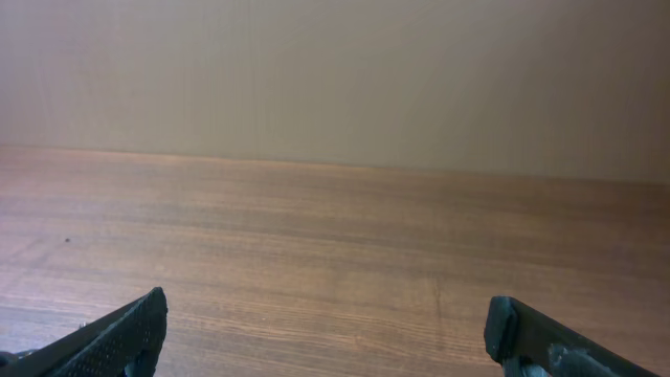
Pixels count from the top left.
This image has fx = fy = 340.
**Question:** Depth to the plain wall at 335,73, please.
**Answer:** about 0.560 m

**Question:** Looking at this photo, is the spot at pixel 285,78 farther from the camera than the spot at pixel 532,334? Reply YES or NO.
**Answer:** YES

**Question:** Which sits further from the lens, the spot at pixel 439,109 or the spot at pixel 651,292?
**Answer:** the spot at pixel 439,109

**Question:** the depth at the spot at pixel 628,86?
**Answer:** about 0.507 m

